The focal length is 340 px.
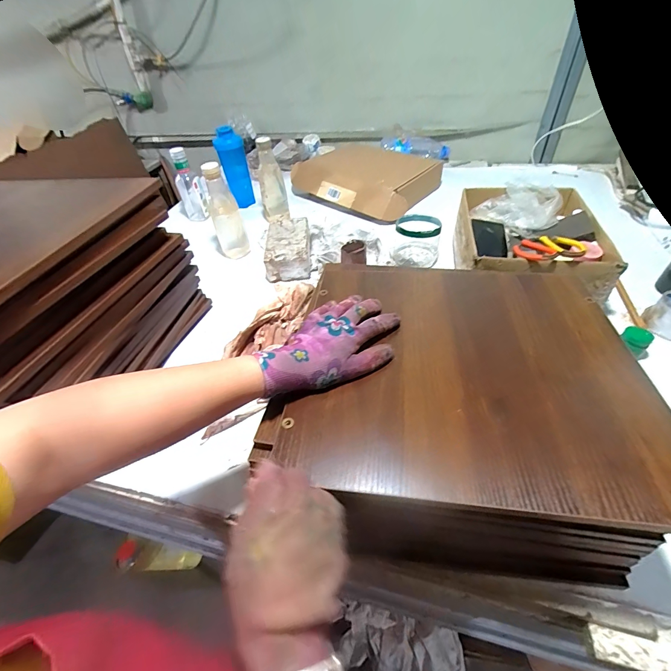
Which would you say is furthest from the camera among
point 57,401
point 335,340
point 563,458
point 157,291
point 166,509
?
point 157,291

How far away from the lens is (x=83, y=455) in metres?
0.257

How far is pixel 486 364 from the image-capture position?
384 millimetres

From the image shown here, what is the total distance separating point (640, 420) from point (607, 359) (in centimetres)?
8.0

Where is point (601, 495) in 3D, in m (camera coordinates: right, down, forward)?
(0.217, 0.131, 0.276)

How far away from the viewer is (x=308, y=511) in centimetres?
24.5

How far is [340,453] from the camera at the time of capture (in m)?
0.323

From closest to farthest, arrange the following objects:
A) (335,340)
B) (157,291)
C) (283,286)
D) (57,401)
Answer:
(57,401)
(335,340)
(157,291)
(283,286)

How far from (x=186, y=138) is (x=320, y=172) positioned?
116.2 cm

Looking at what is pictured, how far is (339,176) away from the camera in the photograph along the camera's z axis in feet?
3.752

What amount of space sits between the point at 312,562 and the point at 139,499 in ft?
1.237

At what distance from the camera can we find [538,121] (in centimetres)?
117.8

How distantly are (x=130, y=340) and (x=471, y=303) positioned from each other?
1.733 ft

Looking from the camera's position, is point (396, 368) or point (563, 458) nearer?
point (563, 458)

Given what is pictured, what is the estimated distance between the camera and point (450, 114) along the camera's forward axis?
53.60 inches

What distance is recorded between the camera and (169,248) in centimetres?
57.6

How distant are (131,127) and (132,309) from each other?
1.877 metres

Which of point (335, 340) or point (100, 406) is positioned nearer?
point (100, 406)

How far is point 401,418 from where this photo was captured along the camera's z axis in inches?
13.56

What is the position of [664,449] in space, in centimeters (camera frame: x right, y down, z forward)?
(29.4, 10.2, 30.3)

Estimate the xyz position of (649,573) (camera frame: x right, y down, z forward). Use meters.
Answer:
(0.337, 0.256, 0.364)

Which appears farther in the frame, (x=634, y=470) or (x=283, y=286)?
(x=283, y=286)

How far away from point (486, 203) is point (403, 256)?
0.730 feet
